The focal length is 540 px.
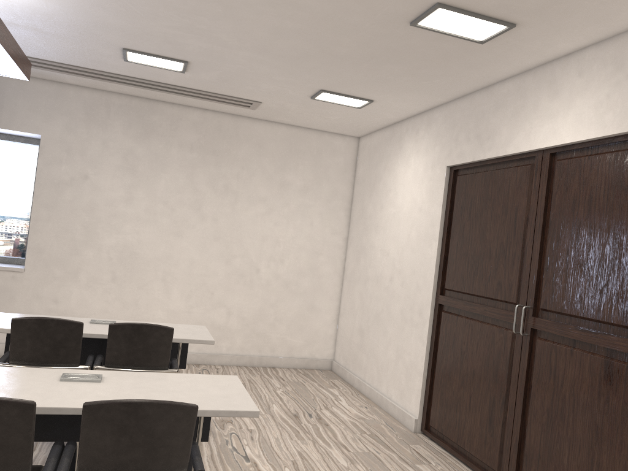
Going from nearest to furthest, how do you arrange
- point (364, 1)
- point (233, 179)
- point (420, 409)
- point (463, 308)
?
1. point (364, 1)
2. point (463, 308)
3. point (420, 409)
4. point (233, 179)

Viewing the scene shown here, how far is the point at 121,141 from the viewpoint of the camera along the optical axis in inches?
236

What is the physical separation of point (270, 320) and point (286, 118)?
239cm

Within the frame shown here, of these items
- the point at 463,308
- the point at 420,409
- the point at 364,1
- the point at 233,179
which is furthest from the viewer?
the point at 233,179

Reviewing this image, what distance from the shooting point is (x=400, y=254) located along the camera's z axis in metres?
5.41

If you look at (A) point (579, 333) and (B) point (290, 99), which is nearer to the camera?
(A) point (579, 333)

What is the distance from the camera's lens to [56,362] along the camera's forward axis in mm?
3170

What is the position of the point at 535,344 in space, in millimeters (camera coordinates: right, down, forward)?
(1457, 718, 3574)

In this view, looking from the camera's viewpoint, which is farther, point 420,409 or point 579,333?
point 420,409

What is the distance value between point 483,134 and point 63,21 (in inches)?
129

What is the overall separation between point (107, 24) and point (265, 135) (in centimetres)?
273

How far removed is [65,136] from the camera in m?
5.82

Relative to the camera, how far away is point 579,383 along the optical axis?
10.4 ft

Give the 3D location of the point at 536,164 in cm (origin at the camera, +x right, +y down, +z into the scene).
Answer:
(153, -49, 372)

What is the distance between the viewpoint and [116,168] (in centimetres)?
599

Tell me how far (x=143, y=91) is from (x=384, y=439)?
420 cm

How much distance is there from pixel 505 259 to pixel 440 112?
5.54ft

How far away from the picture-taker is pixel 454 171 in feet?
15.5

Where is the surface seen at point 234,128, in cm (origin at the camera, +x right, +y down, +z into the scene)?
(-93, -126, 637)

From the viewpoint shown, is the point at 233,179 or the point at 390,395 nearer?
the point at 390,395

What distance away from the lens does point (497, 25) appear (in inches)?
125

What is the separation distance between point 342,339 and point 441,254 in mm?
2281

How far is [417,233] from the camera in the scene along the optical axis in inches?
202
